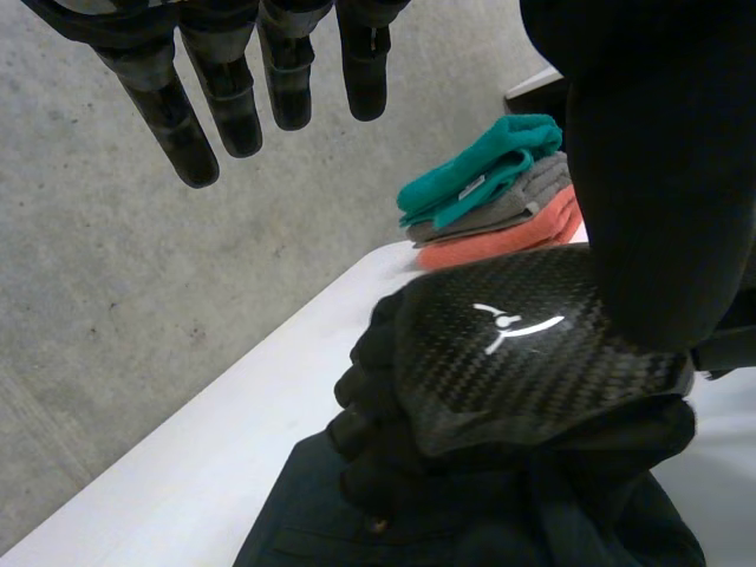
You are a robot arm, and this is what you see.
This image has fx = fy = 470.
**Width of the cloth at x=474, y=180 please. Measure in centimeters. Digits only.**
6.9

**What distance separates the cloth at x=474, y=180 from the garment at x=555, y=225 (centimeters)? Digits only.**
11.4

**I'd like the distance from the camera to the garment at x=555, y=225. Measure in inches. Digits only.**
21.8

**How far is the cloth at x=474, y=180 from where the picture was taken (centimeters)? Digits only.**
58.6

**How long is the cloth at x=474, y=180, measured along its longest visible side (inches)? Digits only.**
9.5

